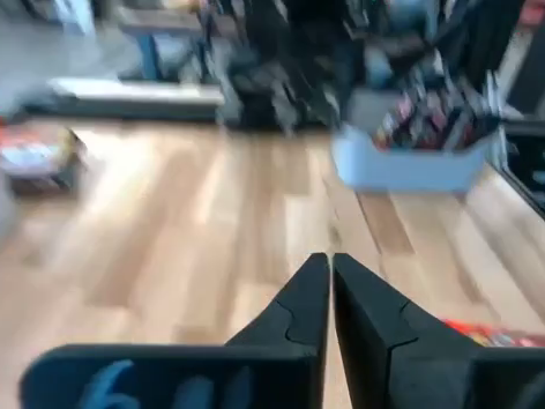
The point at x=460, y=288: more than 0.16 m from the lens or not?
A: No
B: Yes
=> B
The point at x=530, y=273: more than 0.3 m from the lens or not?
A: No
B: Yes
=> B
The point at x=8, y=268: more than 0.6 m from the lens or not?
A: No
B: Yes
=> A
The point at x=9, y=261: more than 0.5 m from the lens or not?
A: Yes
B: No
=> B
